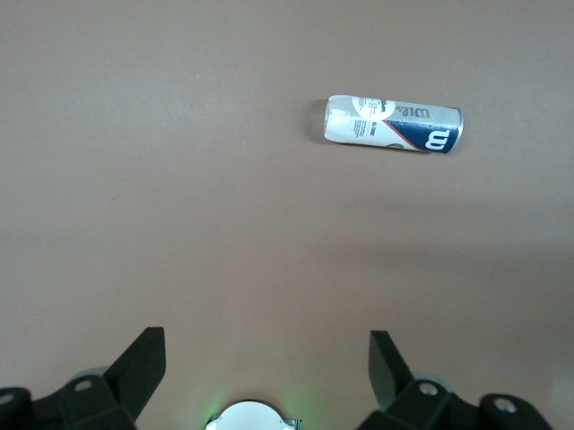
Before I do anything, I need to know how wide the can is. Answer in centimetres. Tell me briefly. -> The can has a width of 7.1 cm.
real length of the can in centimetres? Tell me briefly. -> The physical length of the can comes to roughly 21.7 cm.
